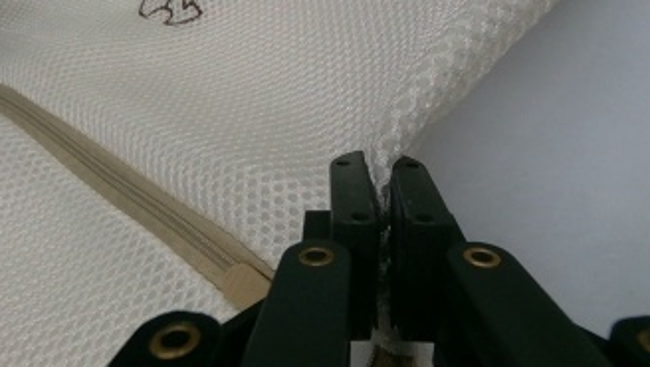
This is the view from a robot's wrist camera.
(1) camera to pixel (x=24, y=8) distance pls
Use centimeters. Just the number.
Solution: 24.0
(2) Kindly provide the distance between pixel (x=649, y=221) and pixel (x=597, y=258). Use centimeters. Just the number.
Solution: 2.1
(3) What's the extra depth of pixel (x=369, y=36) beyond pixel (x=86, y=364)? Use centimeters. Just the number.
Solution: 5.2
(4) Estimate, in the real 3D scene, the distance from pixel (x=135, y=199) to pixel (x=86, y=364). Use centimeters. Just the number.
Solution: 6.0
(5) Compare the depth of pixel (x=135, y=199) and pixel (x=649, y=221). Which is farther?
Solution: pixel (x=135, y=199)
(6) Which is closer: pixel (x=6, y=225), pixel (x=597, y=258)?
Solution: pixel (x=597, y=258)
